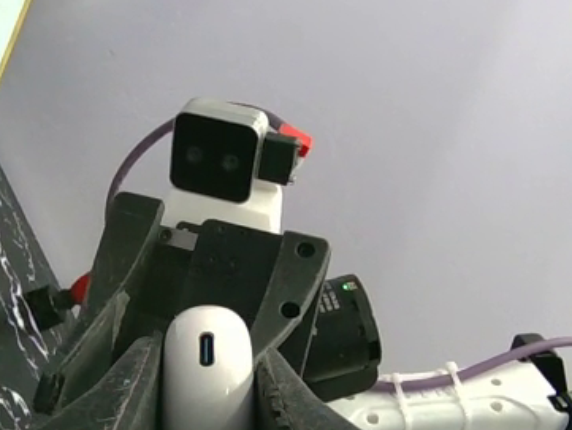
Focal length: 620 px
Is point column 441, row 67 farther from the camera than point column 558, row 418, or is it the other way around? -> point column 441, row 67
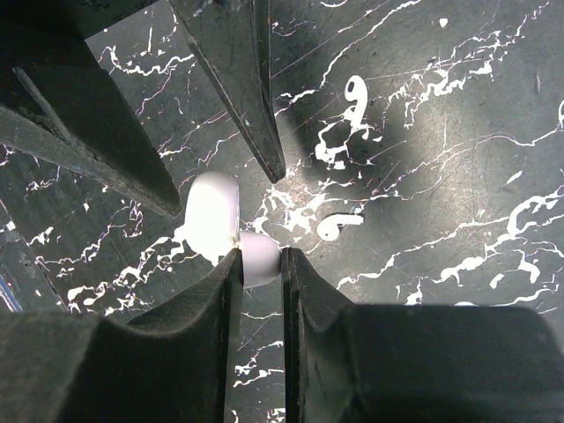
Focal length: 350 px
Is point column 125, row 152 farther from the camera than point column 167, row 269, or is it the other way around? -> point column 167, row 269
